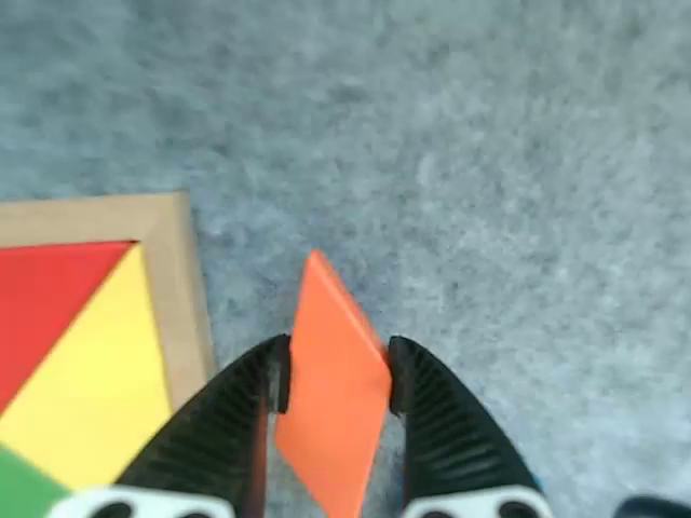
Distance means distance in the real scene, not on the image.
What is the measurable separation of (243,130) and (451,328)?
0.074 m

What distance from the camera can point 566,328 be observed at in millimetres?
130

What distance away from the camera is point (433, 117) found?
116 millimetres

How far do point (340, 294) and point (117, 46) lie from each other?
77 mm

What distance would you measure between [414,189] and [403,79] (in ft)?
0.084

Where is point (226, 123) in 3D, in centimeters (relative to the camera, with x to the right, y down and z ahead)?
(-3.2, -3.3, 11.7)

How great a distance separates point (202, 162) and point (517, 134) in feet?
0.251

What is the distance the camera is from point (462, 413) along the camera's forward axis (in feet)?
0.313

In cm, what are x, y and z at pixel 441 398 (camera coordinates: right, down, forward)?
(1.7, 2.9, 10.0)

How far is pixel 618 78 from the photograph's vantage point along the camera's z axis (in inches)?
4.42

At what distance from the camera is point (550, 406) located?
136 mm

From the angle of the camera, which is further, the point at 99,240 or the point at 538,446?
the point at 538,446

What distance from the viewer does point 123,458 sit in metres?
0.132

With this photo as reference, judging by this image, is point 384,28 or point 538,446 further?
point 538,446

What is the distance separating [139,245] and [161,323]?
0.79 inches

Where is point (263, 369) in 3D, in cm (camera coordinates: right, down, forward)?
(-2.1, 2.4, 10.8)

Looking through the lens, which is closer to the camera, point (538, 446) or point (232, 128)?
point (232, 128)

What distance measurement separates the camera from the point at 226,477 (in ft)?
0.259

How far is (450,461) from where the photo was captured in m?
0.084

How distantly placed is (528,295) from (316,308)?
5.6 centimetres

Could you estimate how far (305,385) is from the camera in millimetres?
120
